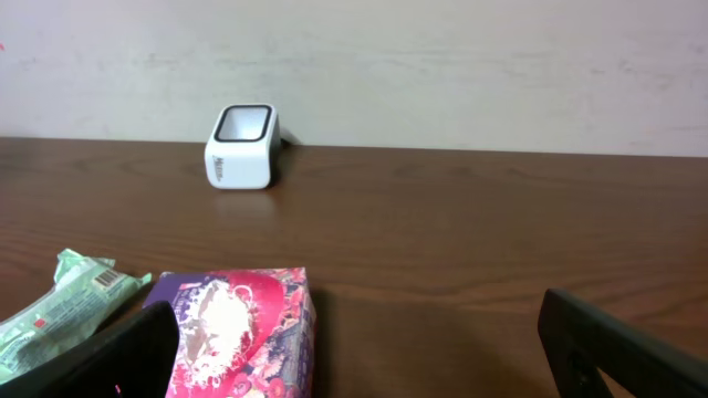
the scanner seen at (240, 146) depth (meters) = 0.468
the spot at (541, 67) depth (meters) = 0.519
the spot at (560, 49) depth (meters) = 0.503
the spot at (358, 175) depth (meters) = 0.526
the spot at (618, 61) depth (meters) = 0.501
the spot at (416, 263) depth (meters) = 0.361
